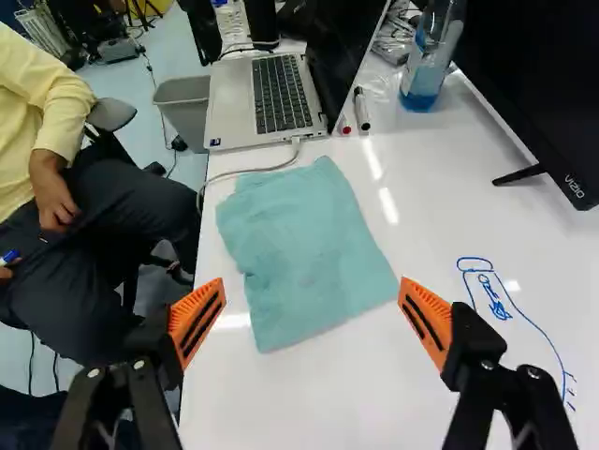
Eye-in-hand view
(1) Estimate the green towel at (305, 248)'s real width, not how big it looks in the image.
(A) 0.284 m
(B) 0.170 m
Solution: B
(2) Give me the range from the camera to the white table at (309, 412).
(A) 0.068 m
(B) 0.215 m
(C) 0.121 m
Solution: B
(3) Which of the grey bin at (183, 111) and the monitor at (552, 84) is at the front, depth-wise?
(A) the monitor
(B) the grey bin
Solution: A
